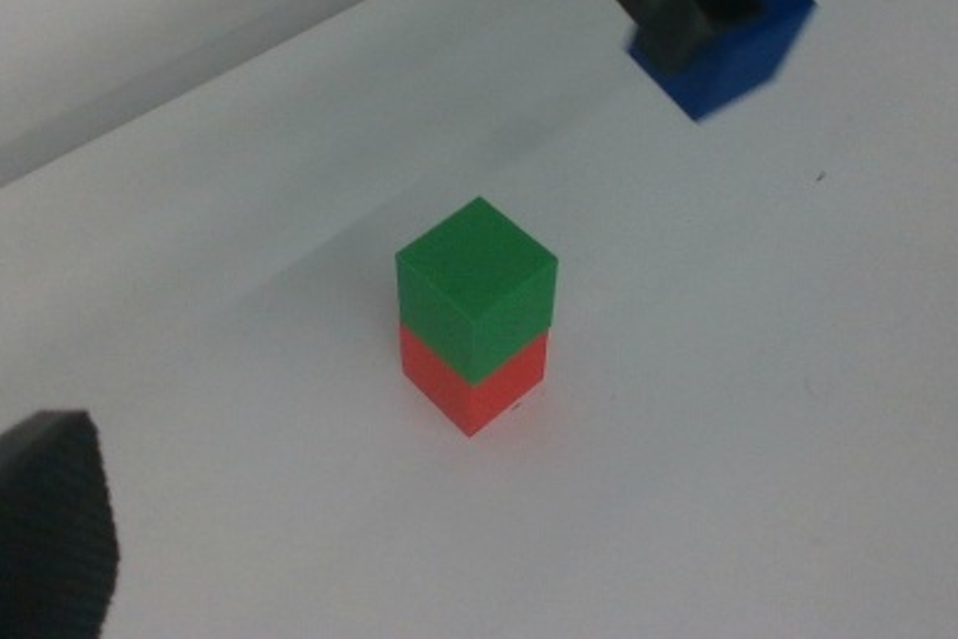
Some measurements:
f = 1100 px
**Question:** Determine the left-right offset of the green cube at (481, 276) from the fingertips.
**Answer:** left: 0.8 cm

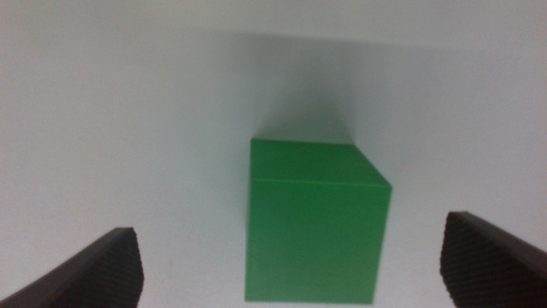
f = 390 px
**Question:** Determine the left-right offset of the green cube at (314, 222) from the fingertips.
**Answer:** right: 1.0 cm

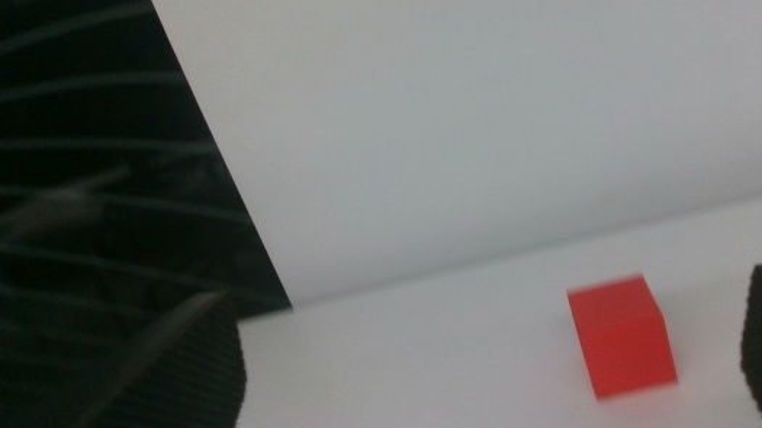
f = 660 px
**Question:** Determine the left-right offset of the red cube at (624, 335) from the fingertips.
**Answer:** right: 8.8 cm

